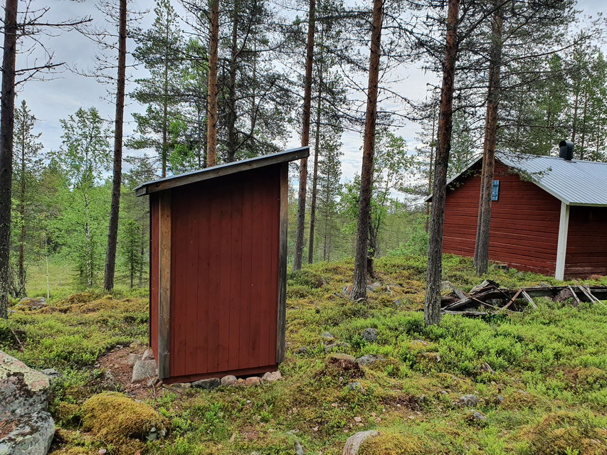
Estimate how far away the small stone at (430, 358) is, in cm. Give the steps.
Edge pixels: (421, 355), (440, 357)
Physical size: about 30.6 cm
Apparent size = sqrt((440 - 421)^2 + (357 - 355)^2) = 19 px
Focal length: about 320 px
Distance = focal length * physical size / apparent size = 320 * 30.6 / 19 = 515.4 cm
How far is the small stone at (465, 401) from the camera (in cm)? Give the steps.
Edge pixels: (455, 400), (478, 402)
Physical size: about 28.8 cm
Apparent size = sqrt((478 - 455)^2 + (402 - 400)^2) = 23 px
Distance = focal length * physical size / apparent size = 320 * 28.8 / 23 = 400.7 cm
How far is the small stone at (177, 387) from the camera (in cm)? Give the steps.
Edge pixels: (163, 386), (191, 386)
Physical size: about 39.3 cm
Apparent size = 191 - 163 = 28 px
Distance = focal length * physical size / apparent size = 320 * 39.3 / 28 = 449.1 cm
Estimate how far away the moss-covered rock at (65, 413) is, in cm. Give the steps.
Edge pixels: (51, 413), (81, 413)
Physical size: about 30.5 cm
Apparent size = 81 - 51 = 30 px
Distance = focal length * physical size / apparent size = 320 * 30.5 / 30 = 325.3 cm
